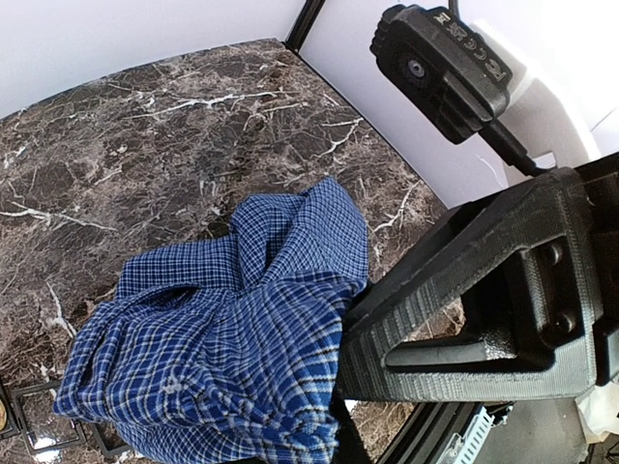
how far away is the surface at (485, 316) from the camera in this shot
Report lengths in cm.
10.8
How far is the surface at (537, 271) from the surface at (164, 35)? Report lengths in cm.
62.4
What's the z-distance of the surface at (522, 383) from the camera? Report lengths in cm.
7.3
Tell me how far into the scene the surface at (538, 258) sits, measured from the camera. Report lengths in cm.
7.7
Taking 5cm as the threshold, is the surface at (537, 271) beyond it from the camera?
Yep.
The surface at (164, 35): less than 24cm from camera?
Nope.
